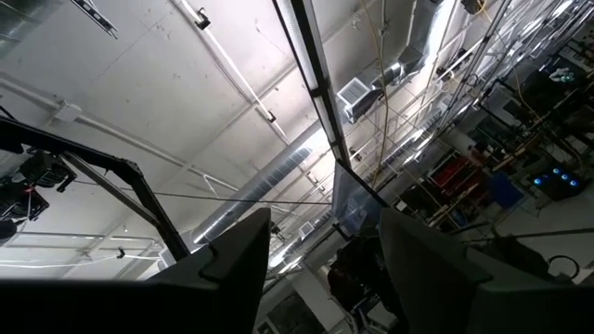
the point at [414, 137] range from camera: 5.6 m
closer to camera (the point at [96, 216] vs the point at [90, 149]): the point at [90, 149]
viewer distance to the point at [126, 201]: 0.9 m
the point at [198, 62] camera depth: 2.5 m
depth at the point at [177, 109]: 2.7 m
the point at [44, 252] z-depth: 2.8 m
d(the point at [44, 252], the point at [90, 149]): 2.8 m
